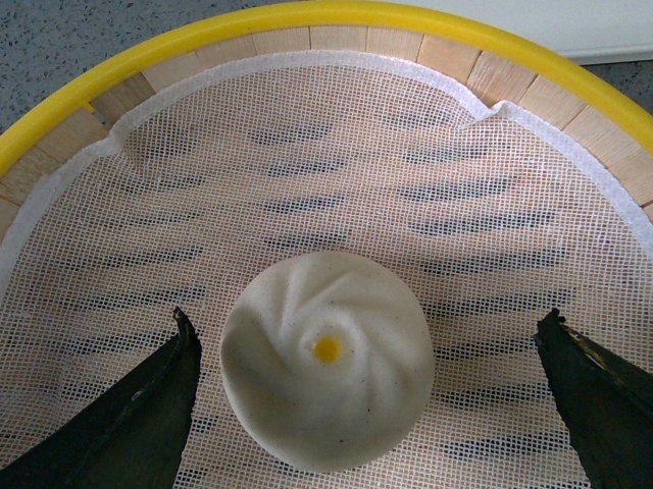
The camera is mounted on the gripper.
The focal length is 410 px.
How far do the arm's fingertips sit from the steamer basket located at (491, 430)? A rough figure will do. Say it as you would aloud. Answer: Fifty-two millimetres.
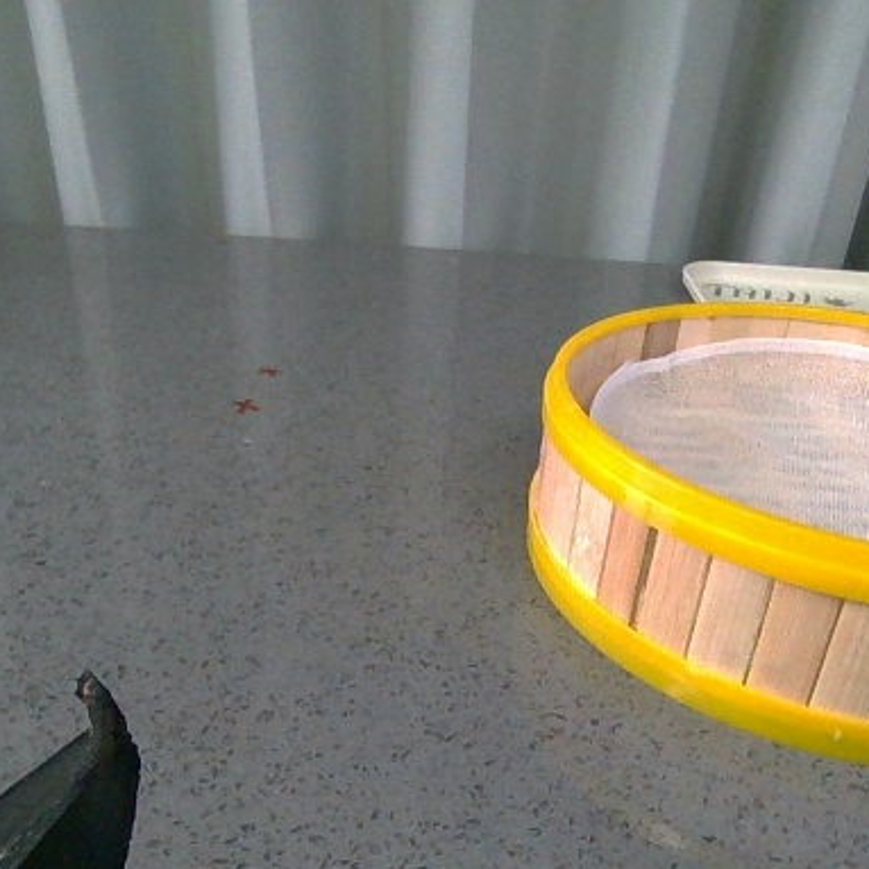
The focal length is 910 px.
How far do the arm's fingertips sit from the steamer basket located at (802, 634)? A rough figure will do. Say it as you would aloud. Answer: One hundred sixty-eight millimetres.
